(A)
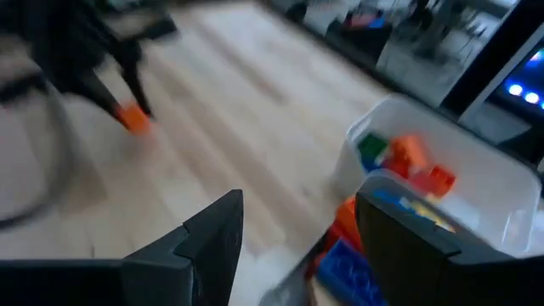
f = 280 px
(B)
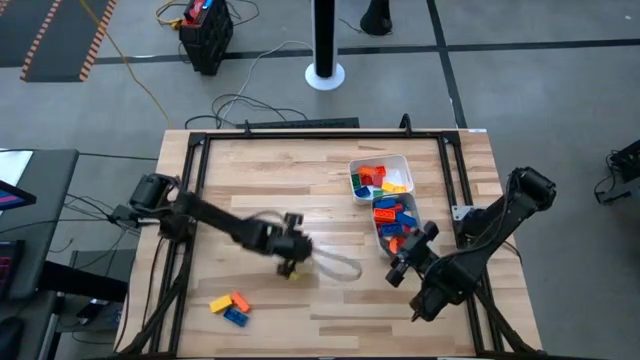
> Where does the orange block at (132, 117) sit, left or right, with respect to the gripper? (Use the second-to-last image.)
left
